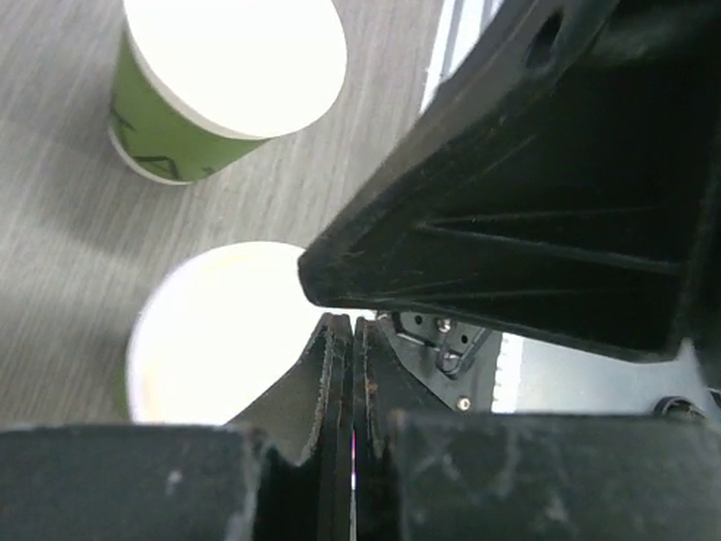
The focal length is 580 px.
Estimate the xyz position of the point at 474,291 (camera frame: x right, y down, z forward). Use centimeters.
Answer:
(2.4, 0.4, 12.3)

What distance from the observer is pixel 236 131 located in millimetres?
210

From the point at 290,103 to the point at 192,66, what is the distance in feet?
0.127

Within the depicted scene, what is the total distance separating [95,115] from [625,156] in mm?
268

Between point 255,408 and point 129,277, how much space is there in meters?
0.218

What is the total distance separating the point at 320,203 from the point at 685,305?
0.271 metres

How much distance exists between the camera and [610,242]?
4.00 inches

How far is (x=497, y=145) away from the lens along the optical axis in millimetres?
95

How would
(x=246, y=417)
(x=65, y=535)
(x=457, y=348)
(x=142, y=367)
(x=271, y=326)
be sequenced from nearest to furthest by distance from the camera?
(x=65, y=535), (x=246, y=417), (x=142, y=367), (x=271, y=326), (x=457, y=348)

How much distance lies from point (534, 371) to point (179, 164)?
0.296 metres

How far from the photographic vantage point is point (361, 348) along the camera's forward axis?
0.120 meters

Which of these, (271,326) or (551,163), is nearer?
(551,163)

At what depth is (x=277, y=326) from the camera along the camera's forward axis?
0.189 meters

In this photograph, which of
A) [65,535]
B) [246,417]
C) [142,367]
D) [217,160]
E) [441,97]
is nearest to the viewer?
[65,535]

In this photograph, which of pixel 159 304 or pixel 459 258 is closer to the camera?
pixel 459 258

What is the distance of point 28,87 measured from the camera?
27.2 centimetres

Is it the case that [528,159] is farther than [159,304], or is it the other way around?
[159,304]

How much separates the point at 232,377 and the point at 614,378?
399mm

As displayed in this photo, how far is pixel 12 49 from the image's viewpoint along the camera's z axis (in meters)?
0.271

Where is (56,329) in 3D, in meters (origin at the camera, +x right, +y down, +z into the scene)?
(-0.138, 0.027, 0.260)

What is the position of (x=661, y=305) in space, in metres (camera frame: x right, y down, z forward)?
(0.055, 0.006, 0.104)

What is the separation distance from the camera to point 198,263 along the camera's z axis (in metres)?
0.181

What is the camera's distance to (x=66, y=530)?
30 mm
